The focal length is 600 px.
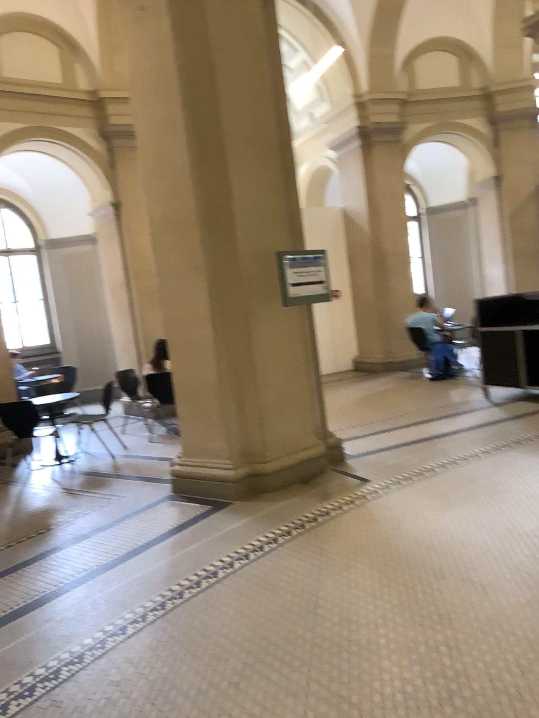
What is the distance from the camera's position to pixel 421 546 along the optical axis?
3.32 m

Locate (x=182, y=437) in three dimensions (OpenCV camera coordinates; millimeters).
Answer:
(-709, 650, 4832)

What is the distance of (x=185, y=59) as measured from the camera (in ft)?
14.8

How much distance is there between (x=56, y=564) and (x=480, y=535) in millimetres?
2556

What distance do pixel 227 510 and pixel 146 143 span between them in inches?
113

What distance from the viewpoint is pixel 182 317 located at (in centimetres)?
468

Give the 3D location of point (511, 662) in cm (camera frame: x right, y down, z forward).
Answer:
(91, 116, 227)

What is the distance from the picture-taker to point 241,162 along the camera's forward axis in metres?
4.61

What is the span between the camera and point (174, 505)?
4582 millimetres

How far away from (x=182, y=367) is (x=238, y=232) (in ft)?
3.74

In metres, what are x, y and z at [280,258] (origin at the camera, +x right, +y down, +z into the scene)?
(0.07, -0.72, 4.37)

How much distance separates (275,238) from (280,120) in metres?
0.97

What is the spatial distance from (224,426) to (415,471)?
1524mm

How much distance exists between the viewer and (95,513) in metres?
4.59

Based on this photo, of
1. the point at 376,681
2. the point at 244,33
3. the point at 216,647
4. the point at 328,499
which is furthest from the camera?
the point at 244,33

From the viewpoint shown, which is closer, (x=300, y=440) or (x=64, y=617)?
(x=64, y=617)

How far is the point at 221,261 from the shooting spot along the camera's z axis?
4.59 m

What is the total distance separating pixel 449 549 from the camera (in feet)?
10.7

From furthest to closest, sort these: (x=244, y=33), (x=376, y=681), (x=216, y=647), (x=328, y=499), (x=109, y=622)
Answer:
(x=244, y=33)
(x=328, y=499)
(x=109, y=622)
(x=216, y=647)
(x=376, y=681)

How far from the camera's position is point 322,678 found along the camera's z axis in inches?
90.4

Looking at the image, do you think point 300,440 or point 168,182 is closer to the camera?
point 168,182

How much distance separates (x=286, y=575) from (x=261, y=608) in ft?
1.15

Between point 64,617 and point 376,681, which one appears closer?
point 376,681
